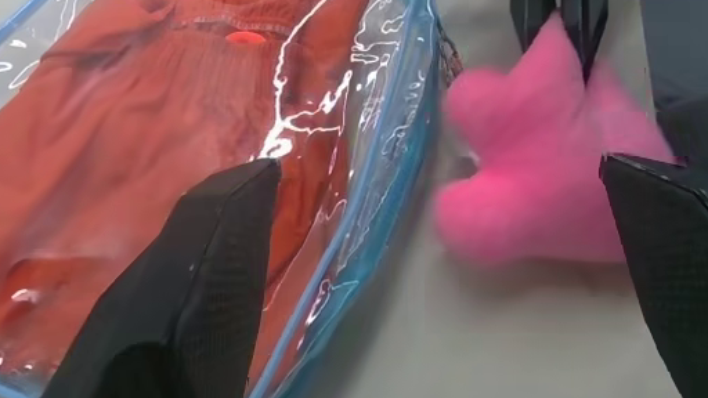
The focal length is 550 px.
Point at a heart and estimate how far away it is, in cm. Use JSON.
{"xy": [546, 149], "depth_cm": 19.2}
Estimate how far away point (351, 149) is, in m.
0.219
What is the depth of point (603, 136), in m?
0.196
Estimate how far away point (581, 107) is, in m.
0.198
